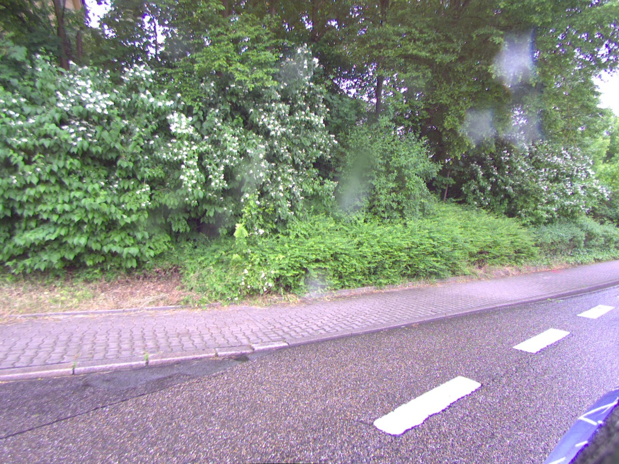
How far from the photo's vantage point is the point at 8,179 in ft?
17.7

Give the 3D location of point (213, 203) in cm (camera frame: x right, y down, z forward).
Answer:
(-175, -50, 688)

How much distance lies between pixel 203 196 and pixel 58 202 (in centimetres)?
231

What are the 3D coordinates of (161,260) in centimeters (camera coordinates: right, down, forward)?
(-272, 51, 690)

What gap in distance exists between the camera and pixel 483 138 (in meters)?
12.4

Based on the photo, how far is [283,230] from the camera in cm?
763

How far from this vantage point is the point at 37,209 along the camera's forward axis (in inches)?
219

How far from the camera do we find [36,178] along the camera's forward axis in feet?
17.5

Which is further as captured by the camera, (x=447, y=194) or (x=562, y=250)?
(x=447, y=194)

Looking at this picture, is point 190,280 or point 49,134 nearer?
point 49,134

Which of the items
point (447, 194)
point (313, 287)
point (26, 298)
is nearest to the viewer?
point (26, 298)

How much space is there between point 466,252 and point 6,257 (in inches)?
382

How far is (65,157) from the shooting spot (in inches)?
220

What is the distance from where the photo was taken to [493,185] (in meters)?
14.0

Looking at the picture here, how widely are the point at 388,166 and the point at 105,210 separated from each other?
6613 millimetres

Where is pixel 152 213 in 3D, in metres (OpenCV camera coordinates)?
(-2.99, -0.34, 7.10)

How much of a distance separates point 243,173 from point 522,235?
8950 mm

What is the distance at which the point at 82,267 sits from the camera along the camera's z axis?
255 inches

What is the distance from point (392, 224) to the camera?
9059 mm

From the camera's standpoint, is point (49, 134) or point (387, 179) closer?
point (49, 134)

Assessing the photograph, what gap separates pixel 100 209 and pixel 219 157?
7.10ft

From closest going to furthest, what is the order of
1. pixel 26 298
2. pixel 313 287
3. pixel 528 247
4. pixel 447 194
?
pixel 26 298
pixel 313 287
pixel 528 247
pixel 447 194

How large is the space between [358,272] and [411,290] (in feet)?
3.89
